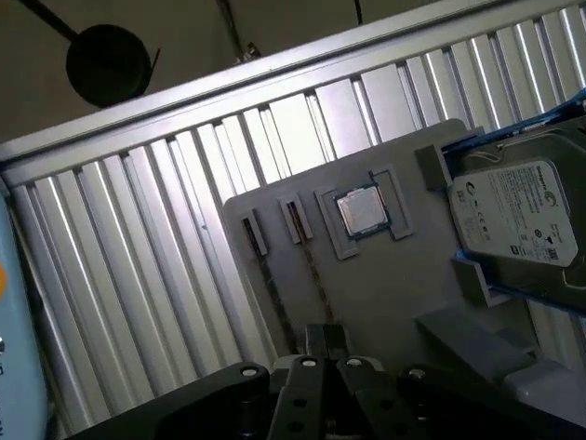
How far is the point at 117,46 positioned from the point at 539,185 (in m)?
1.19

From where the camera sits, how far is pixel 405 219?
0.950 feet

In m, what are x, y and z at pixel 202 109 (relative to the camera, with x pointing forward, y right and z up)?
(0.298, -0.073, 0.089)

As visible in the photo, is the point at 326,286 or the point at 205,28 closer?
the point at 326,286

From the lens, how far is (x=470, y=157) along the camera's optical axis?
0.797 feet

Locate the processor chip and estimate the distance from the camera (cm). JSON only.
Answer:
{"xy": [362, 211], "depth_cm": 28.5}

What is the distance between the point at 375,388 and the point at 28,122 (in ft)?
4.38

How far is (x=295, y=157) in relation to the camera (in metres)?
0.30

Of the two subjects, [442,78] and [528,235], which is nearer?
[528,235]

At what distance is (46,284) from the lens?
0.30 meters

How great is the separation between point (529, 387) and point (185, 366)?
9.67 inches

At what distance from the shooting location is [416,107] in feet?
1.00

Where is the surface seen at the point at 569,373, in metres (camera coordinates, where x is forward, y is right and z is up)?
(0.166, 0.127, -0.071)

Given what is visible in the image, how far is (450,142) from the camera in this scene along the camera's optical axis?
0.26 m

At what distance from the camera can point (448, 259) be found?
0.983 feet

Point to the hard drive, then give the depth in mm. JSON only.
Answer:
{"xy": [511, 211], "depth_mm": 219}

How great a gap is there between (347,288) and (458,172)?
12.2cm

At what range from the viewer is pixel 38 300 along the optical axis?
29.8 centimetres

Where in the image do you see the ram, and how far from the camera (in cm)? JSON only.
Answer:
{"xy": [315, 277], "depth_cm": 29.7}
